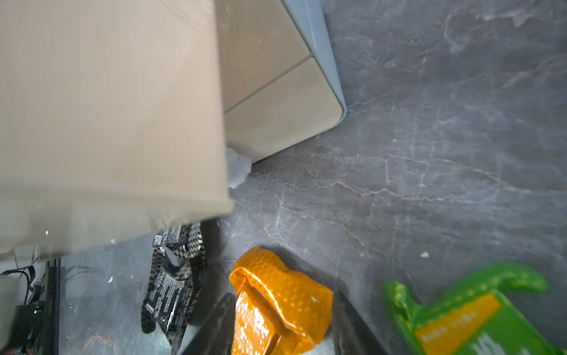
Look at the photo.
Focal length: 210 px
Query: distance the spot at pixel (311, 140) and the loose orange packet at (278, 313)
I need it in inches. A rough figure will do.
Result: Just about 4 inches.
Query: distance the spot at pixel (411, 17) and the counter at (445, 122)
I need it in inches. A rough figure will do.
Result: Just about 3 inches.
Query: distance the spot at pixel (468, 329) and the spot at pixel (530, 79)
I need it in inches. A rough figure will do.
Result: Just about 4 inches.
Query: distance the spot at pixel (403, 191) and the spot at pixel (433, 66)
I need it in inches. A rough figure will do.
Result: Just about 3 inches.
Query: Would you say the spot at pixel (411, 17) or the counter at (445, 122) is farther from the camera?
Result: That's the spot at pixel (411, 17).
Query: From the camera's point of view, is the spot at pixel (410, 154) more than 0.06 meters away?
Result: Yep
